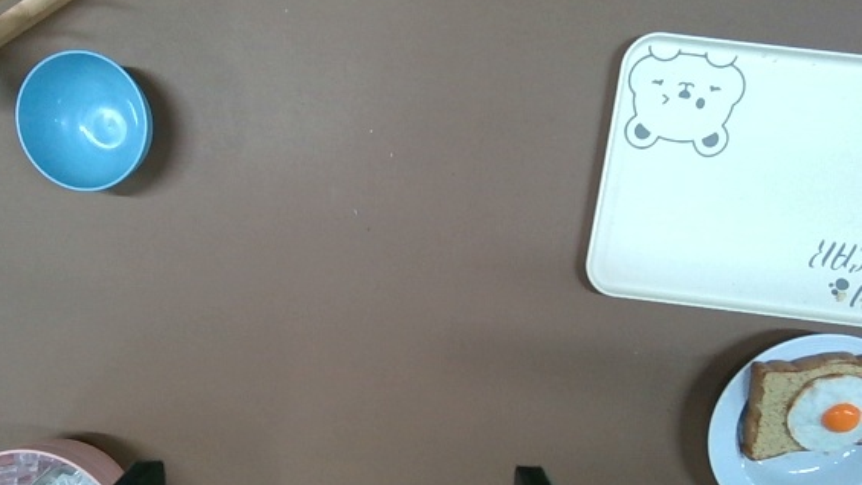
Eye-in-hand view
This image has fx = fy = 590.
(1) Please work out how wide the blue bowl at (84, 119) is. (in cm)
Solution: Approximately 13.2 cm.
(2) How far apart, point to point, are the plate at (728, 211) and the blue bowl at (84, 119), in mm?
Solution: Approximately 675 mm.
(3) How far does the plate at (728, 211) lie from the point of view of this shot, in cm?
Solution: Approximately 60.6 cm.
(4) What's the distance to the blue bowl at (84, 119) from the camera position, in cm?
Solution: Approximately 61.3 cm.
